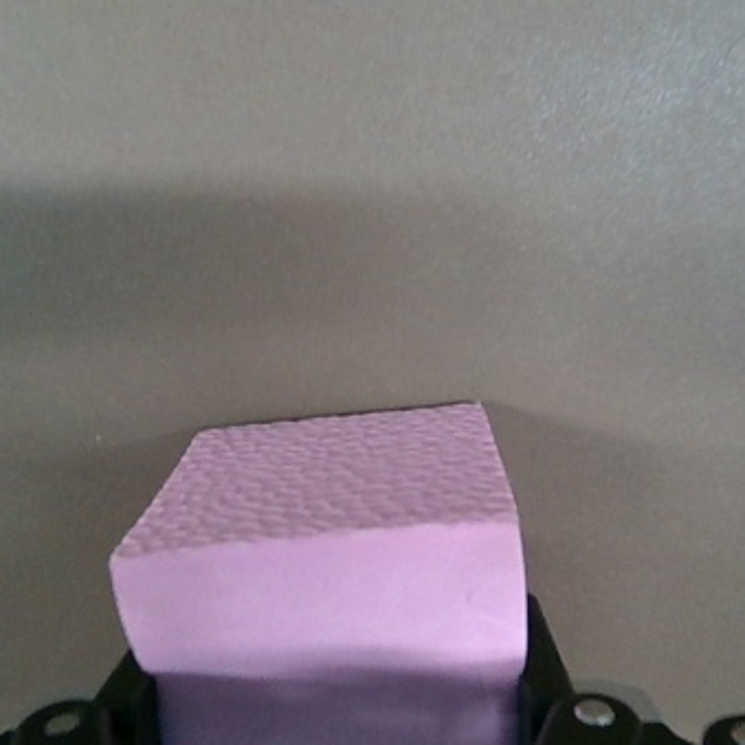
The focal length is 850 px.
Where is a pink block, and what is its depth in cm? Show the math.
Position in the image: (321, 570)
Edges: (137, 656), (524, 617)
Apparent size = √((524 - 137)² + (656 - 617)²) = 389 px
Physical size ≈ 5.8 cm
Distance from the camera = focal length · physical size / apparent size = 850 · 5.8 / 389 = 12.7 cm
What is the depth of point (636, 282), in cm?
17.6
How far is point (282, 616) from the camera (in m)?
0.126
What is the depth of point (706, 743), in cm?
10.7
